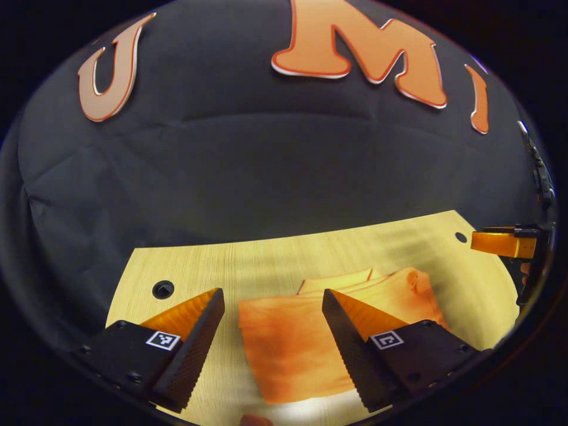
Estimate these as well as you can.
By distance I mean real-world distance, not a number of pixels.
How far would I have to move to get from point (179, 252) to point (327, 259) in a straight line? A rough figure will do. Write numbers in words.

Thirty-six centimetres

what depth is the folded orange shirt at (302, 346) at
A rough figure will do. Write numbers in words.

Twenty-four centimetres

Give the depth of point (351, 261) relative to the camera. A rough figure will do. Write numbers in words.

Thirty-nine centimetres

